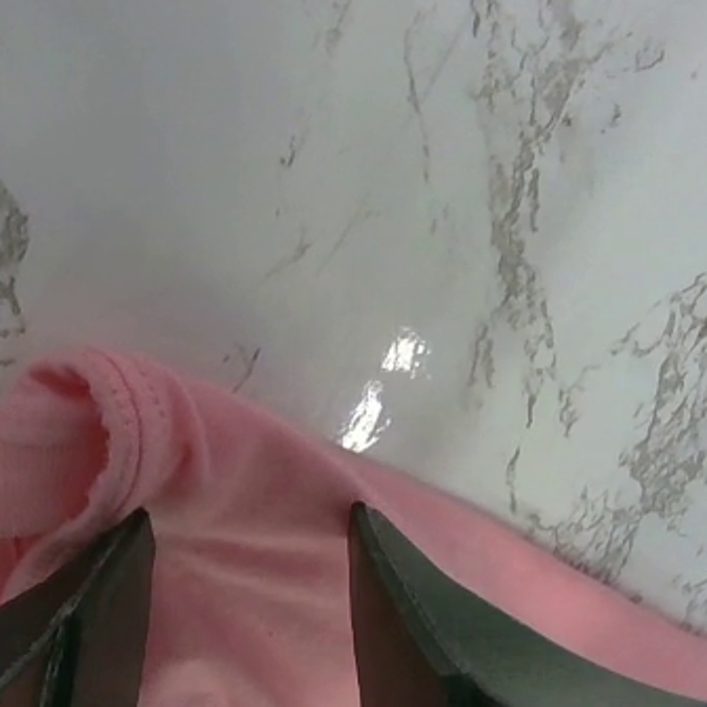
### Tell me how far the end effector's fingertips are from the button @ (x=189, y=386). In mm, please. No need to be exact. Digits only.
Can't see any button

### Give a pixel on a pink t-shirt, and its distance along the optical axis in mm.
(x=264, y=487), 147 mm

